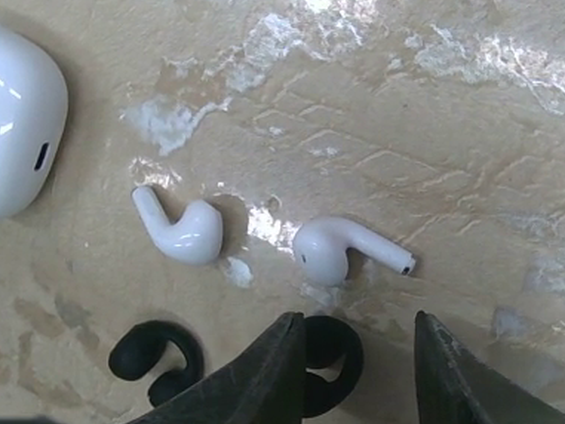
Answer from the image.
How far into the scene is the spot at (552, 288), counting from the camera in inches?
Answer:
5.5 inches
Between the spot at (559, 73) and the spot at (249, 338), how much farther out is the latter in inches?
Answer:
1.4 inches
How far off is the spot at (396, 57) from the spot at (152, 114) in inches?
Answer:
2.8 inches
